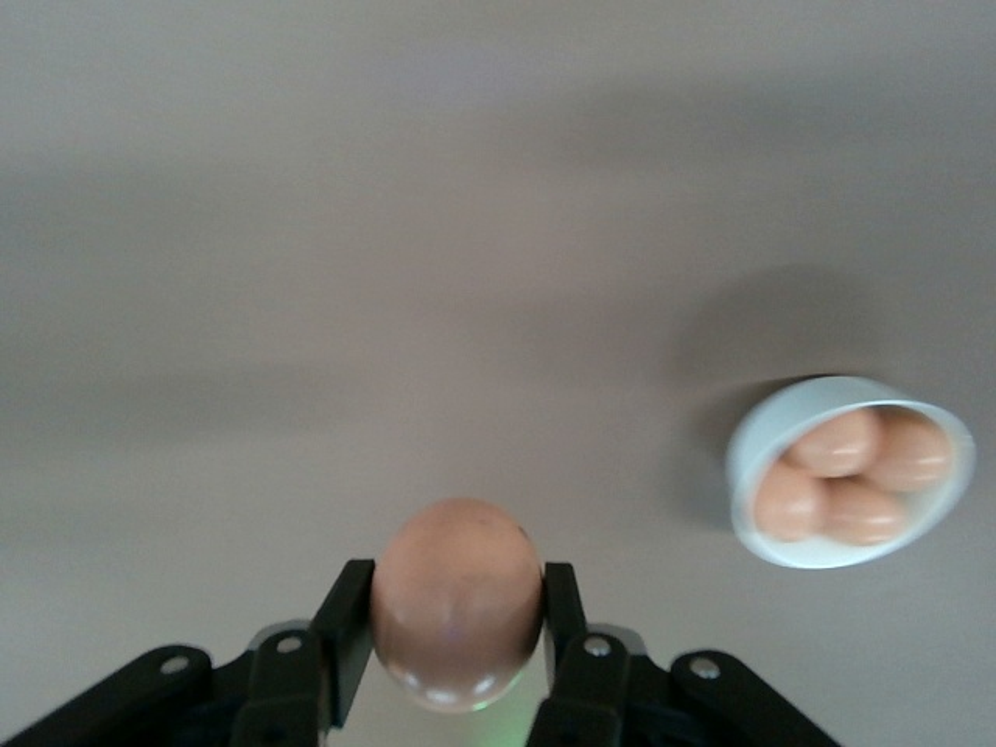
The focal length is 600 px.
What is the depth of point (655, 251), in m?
0.298
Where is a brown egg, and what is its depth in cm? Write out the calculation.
Location: (456, 599)
Edge pixels: (449, 711), (462, 498)
Span in the image = sqrt((462 - 449)^2 + (711 - 498)^2) = 213 px
Real span ≈ 4.9 cm
Distance = focal length * real span / span in the image = 600 * 4.9 / 213 = 13.8 cm
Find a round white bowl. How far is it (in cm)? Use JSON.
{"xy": [838, 556], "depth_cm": 34.9}
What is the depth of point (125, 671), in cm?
10.8
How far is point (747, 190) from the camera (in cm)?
28.5
